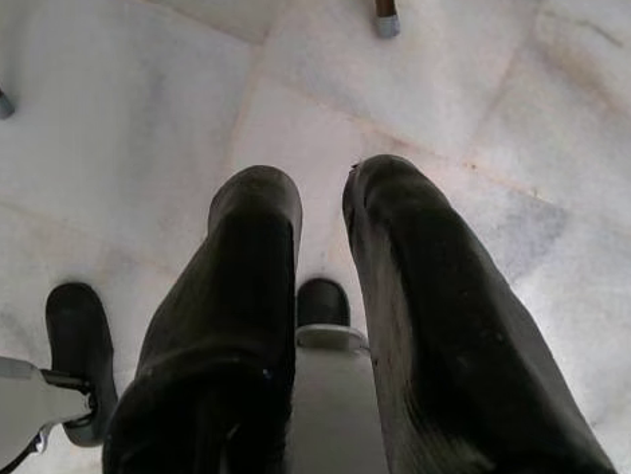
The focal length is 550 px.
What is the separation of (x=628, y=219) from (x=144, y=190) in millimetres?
588

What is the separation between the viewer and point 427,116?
0.648 m

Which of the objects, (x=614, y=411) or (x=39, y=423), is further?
(x=614, y=411)

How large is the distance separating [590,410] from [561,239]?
0.213 metres

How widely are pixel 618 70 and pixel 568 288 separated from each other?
0.267m

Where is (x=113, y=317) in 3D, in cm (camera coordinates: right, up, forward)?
(-24.8, -9.9, 65.9)

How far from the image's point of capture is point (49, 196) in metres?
0.657

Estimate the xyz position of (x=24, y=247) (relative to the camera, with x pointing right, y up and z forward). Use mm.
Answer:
(-359, -13, 659)

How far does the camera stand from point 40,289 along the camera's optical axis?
2.168 feet

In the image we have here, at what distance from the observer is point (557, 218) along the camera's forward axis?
655mm

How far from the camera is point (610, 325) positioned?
2.168 feet

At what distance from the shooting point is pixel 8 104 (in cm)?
64.6

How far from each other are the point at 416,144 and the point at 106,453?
1.981 feet

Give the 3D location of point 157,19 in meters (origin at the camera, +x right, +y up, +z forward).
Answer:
(-0.192, 0.264, 0.650)

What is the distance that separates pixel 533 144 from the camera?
0.650m

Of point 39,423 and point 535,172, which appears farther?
point 535,172

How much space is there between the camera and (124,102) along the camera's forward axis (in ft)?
2.143

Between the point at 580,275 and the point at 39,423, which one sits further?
the point at 580,275

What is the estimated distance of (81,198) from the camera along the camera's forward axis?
0.656 m

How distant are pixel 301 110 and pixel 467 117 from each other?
0.200 m

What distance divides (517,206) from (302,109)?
284mm
